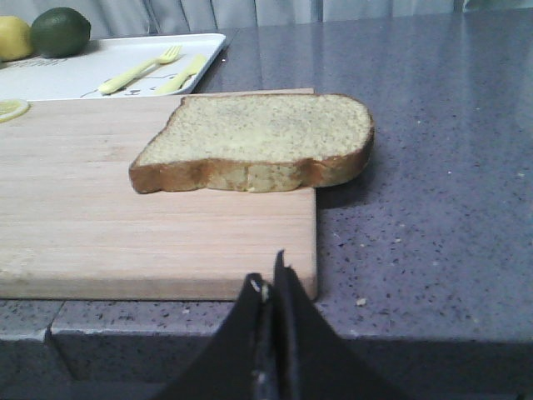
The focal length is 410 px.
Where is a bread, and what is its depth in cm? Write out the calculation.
Pixel: (245, 142)
Endpoints: (148, 144), (372, 142)
Span in the image = √((372 - 148)² + (144 - 142)²) = 224 px
Actual span ≈ 13.9 cm
Depth = focal length · actual span / span in the image = 410 · 13.9 / 224 = 25.4 cm
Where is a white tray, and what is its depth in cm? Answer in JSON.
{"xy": [37, 78], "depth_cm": 52.7}
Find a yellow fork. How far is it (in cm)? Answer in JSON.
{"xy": [117, 82], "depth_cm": 45.9}
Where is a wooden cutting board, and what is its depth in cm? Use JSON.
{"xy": [82, 237], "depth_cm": 21.5}
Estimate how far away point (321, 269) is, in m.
0.203
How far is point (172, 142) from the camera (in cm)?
26.2
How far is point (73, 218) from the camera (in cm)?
23.0
